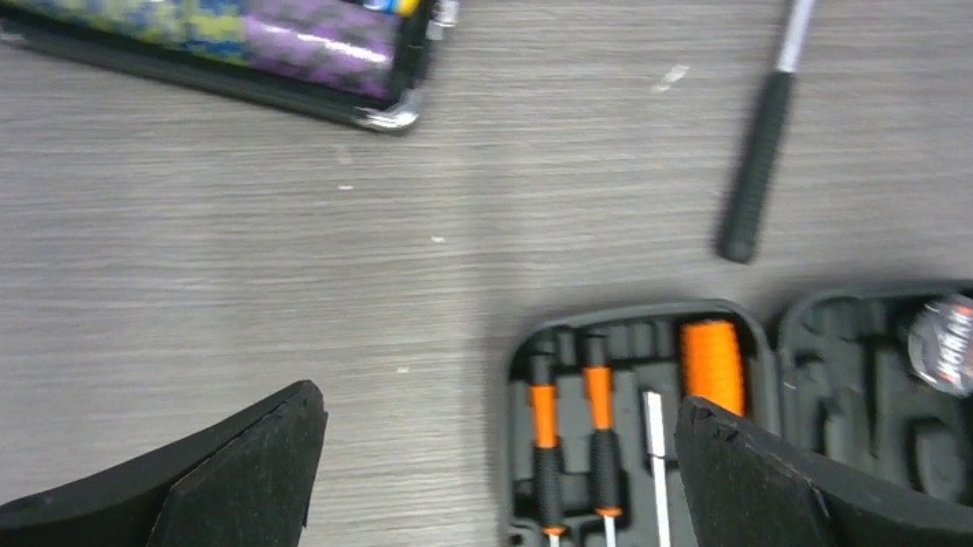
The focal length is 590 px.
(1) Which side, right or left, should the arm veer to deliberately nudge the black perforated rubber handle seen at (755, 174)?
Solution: right
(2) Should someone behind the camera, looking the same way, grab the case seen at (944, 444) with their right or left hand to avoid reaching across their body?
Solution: right
